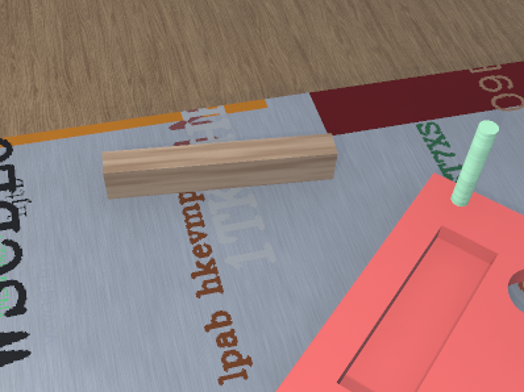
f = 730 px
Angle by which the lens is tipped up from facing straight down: 41 degrees
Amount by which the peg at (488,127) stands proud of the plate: 5.1 cm
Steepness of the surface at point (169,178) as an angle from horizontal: 90 degrees
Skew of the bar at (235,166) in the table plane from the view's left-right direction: 9 degrees
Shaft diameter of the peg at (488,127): 0.9 cm
